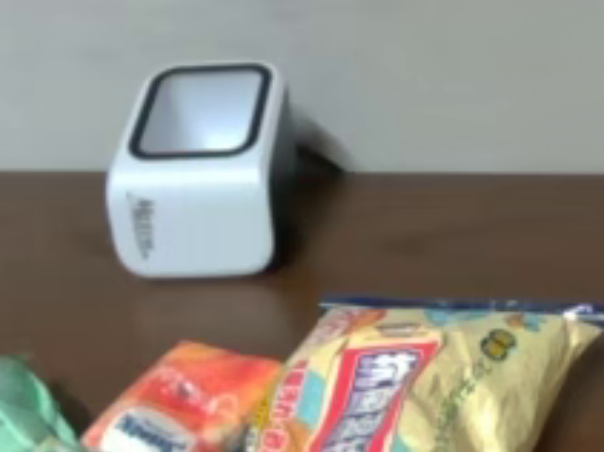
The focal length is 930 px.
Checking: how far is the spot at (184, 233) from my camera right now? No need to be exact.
Close to 0.51m.
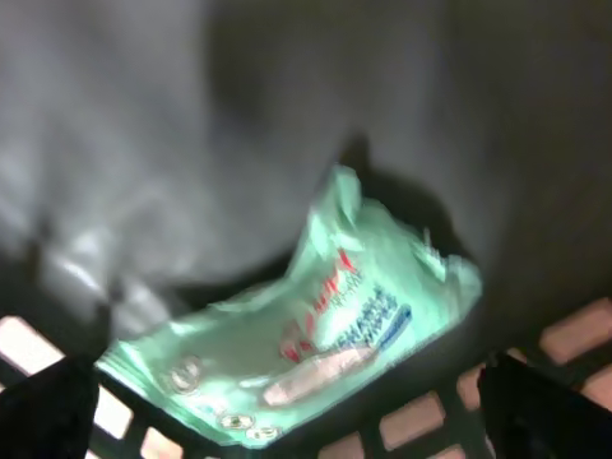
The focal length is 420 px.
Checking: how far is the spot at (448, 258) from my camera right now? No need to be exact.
Close to 0.16m.
